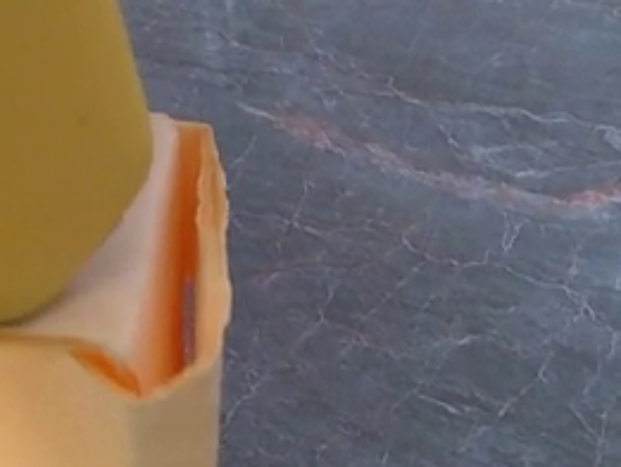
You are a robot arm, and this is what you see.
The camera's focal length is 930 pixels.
In this image, the depth of pixel x=310, y=248 is roughly 228 mm.
Taking depth into account, pixel x=486, y=63 and pixel x=615, y=17 are 51 mm apart.
Pixel x=486, y=63 lies at roughly 297 mm from the camera.
Measured from the camera, pixel x=315, y=337 is 205 mm away.
